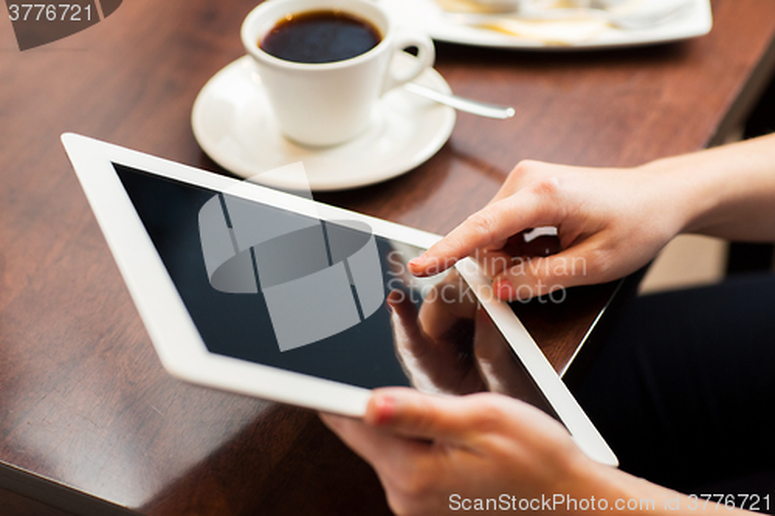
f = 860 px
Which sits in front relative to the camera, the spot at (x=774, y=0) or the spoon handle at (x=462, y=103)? The spoon handle at (x=462, y=103)
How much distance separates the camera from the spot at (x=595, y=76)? 54.3 cm
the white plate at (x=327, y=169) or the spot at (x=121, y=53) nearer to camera The white plate at (x=327, y=169)
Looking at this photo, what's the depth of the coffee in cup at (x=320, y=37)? 47.9 cm
